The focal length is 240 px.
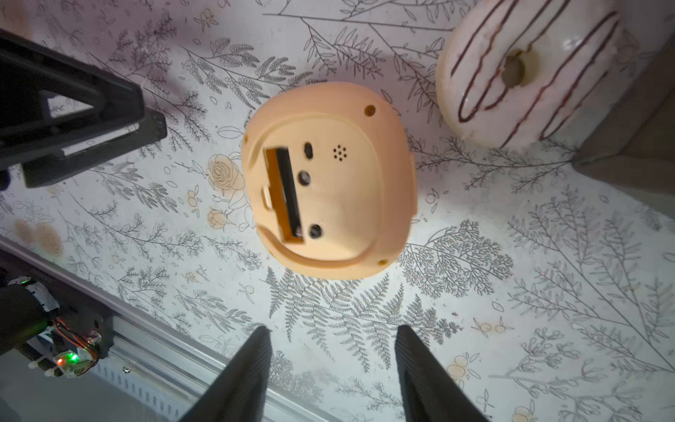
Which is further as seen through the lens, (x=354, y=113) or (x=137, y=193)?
(x=137, y=193)

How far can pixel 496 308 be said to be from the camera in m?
0.165

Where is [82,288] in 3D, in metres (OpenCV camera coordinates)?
(-0.296, 0.090, 0.278)

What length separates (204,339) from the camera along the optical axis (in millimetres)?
248

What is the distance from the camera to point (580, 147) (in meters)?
0.130

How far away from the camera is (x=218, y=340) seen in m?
0.243

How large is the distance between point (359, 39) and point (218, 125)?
4.57 inches

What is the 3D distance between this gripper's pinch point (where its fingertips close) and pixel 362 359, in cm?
13.3

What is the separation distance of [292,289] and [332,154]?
13.5cm

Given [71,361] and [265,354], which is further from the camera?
[71,361]

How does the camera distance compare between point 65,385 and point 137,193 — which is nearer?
point 137,193

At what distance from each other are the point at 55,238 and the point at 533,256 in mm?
459

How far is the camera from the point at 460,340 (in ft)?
0.582

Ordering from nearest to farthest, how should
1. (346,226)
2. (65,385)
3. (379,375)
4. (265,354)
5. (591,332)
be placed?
(265,354)
(346,226)
(591,332)
(379,375)
(65,385)

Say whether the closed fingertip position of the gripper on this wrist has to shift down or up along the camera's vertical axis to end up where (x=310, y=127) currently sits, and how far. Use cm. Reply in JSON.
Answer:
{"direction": "up", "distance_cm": 8.4}

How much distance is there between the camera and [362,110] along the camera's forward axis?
0.103 meters

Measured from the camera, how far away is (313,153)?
110 millimetres

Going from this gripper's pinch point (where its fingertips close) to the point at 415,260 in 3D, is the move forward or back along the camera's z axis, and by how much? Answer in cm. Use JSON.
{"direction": "forward", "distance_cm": 7.5}

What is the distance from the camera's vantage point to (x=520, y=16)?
100 millimetres

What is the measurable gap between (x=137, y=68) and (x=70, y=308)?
0.873ft

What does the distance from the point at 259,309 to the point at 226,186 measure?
0.108 meters

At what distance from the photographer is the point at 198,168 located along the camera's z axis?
0.640 feet

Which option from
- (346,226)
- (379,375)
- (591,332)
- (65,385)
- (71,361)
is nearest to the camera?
(346,226)

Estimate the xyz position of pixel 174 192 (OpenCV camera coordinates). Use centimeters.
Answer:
(-14.0, -1.2, 20.8)

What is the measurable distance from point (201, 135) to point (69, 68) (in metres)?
0.075

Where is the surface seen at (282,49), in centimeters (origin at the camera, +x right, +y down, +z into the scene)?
(-3.3, -9.6, 15.5)

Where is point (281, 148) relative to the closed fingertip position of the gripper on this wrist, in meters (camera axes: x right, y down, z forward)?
(-0.026, -0.077, 0.021)
